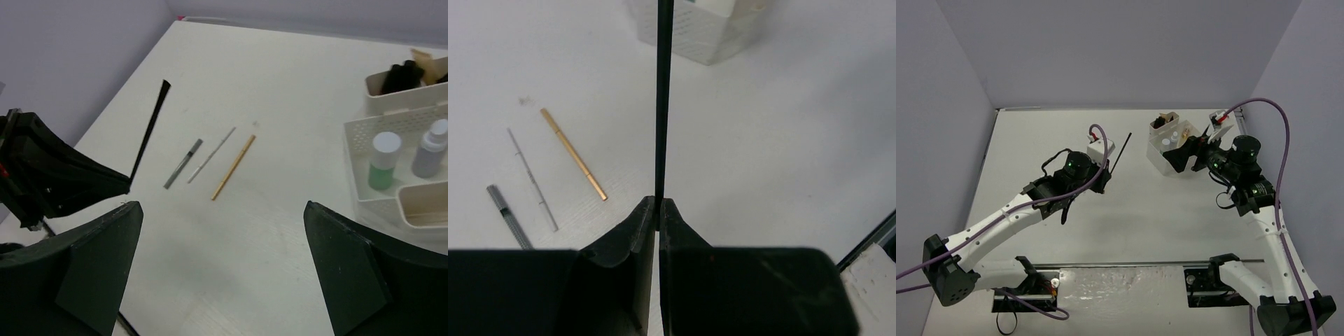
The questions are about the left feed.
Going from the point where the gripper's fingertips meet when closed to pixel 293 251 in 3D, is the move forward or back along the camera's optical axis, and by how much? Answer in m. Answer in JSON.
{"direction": "forward", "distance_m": 0.277}

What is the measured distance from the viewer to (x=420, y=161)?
0.37 m

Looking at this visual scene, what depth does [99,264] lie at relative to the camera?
0.322 feet

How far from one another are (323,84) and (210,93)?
0.26 metres

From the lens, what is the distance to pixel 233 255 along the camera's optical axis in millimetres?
460

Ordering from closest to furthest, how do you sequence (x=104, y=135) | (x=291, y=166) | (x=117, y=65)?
(x=291, y=166) → (x=104, y=135) → (x=117, y=65)

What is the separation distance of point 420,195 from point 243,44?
0.55 meters

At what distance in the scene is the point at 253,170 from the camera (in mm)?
519

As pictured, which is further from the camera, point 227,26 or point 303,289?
point 227,26

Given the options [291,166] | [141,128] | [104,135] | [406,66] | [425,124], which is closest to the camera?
[406,66]

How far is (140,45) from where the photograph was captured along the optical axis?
0.85m

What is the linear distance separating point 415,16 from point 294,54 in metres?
0.22

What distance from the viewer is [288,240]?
1.428 ft

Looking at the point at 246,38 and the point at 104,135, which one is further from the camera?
the point at 104,135

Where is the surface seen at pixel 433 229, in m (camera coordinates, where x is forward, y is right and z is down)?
(0.266, 0.207, 0.061)

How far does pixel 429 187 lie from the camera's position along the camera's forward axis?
279mm

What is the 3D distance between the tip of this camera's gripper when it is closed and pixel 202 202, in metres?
0.39

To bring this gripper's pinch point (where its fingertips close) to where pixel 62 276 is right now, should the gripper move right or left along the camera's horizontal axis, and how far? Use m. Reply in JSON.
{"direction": "left", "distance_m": 0.045}

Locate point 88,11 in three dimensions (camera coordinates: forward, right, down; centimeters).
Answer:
(71.1, -34.7, -40.6)

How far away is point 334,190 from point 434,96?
0.18 metres

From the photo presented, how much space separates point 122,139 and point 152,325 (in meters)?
0.44

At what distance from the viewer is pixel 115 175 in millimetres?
307

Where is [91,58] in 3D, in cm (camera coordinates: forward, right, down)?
(76.0, -36.2, -30.2)

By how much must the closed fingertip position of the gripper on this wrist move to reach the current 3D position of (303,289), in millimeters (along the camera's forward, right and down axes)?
(248, 117, 156)

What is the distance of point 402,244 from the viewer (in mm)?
83

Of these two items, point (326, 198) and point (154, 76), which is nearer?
point (326, 198)

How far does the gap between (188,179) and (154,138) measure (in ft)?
0.53
